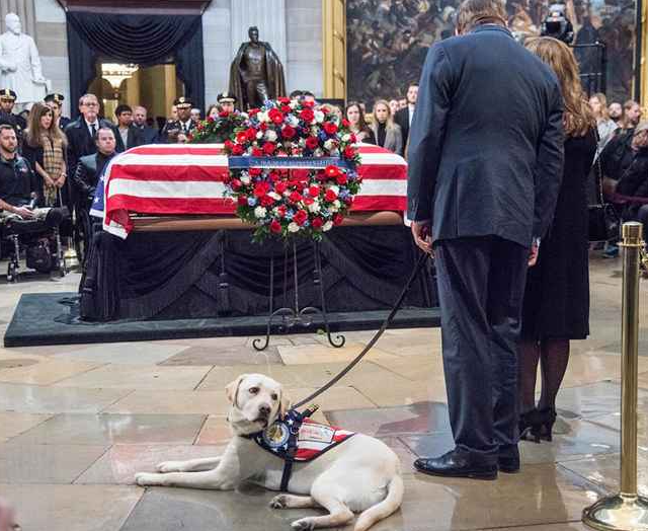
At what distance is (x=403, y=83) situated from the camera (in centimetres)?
1916

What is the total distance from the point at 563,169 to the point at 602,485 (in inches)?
55.9

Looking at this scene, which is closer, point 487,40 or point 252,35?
point 487,40

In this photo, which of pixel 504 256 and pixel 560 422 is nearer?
pixel 504 256

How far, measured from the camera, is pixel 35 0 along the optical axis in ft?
57.1

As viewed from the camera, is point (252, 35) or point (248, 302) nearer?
point (248, 302)

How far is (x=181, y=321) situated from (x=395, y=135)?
23.9ft

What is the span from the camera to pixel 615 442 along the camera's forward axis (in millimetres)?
4545

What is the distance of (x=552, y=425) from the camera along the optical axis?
4643 mm

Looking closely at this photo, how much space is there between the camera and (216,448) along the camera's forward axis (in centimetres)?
446

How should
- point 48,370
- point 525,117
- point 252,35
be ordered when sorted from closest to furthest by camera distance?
1. point 525,117
2. point 48,370
3. point 252,35

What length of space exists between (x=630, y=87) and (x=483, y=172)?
1681 cm

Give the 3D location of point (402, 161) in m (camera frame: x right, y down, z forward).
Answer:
(0.70, -0.93, 8.36)

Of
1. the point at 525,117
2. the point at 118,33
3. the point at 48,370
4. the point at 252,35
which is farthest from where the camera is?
the point at 118,33

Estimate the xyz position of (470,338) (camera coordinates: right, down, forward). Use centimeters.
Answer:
(61, 30, 389)

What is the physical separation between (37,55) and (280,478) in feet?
45.8

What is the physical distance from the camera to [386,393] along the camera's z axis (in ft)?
18.3

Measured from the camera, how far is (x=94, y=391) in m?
5.70

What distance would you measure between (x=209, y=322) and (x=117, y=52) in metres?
11.5

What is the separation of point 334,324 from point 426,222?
12.0 ft

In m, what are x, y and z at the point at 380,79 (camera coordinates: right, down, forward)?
(1.14, -3.78, 19.04)

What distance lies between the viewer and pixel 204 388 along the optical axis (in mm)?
5749

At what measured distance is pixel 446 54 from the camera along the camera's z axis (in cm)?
384
